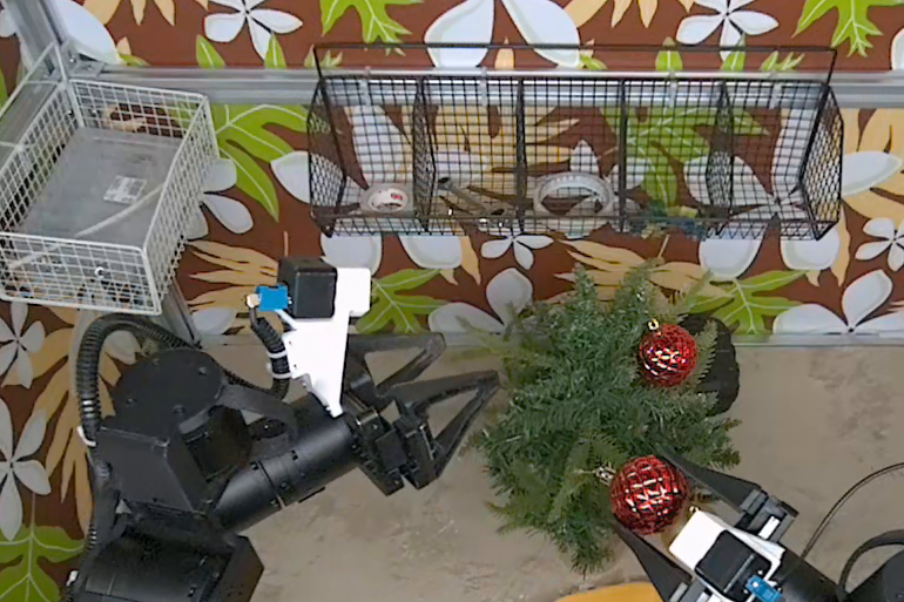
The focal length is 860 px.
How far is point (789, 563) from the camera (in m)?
0.56
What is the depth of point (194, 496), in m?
0.46
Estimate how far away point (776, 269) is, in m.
1.19
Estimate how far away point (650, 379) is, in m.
0.74
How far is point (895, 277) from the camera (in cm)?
119.6
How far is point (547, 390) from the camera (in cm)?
72.4
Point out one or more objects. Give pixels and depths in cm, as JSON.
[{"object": "red faceted ball ornament", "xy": [667, 356], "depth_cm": 72.5}, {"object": "black tree pot", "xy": [723, 377], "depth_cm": 111.0}, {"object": "white tape roll", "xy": [566, 189], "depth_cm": 100.5}]
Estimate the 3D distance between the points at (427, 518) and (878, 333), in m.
0.71
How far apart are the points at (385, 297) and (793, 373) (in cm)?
58.2
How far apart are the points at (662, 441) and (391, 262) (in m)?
0.54
